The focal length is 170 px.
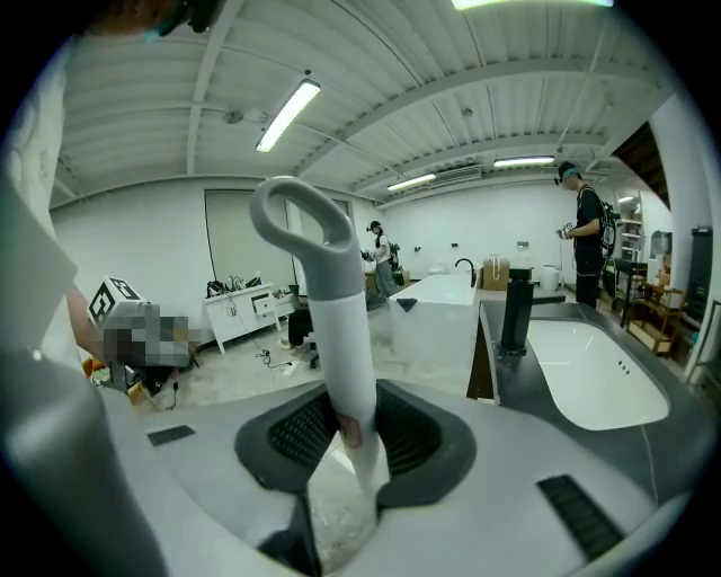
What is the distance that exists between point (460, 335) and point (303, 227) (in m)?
3.539

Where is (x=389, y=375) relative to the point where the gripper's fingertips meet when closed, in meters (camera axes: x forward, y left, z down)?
(1.231, -0.248, 0.615)

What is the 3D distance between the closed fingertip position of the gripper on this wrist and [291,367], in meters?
1.729

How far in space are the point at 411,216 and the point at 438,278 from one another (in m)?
3.152

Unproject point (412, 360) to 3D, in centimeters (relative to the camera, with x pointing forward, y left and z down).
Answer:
(150.1, -49.1, 60.0)

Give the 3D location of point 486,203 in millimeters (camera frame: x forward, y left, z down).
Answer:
(3270, -3036, -2235)

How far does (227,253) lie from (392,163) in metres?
3.565

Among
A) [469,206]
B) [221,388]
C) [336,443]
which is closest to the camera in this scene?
[336,443]

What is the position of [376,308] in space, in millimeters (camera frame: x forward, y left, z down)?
(3182, -310, 234)

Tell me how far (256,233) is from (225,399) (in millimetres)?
2741

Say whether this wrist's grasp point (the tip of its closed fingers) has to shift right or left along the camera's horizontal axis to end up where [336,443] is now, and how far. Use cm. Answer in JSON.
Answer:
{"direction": "left", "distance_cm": 13.8}

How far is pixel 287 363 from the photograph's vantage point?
5.360 feet

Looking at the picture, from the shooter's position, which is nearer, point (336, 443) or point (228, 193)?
point (336, 443)

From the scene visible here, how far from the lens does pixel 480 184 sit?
9.990 feet

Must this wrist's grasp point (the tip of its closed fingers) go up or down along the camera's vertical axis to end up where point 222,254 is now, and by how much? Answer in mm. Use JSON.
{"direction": "up", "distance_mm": 752}

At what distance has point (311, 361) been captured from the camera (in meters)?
1.557

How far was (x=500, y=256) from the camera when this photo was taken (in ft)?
11.106

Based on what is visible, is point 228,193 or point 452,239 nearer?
point 228,193

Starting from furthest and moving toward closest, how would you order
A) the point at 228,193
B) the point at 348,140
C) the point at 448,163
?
the point at 448,163 > the point at 228,193 > the point at 348,140

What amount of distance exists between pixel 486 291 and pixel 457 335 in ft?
9.279

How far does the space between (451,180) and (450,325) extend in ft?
12.189

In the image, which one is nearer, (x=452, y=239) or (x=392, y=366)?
(x=392, y=366)

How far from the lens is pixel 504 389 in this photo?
20.9 centimetres

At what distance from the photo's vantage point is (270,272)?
306.2 cm

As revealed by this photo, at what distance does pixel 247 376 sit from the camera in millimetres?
1421

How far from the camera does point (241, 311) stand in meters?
2.118

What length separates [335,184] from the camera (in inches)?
138.70
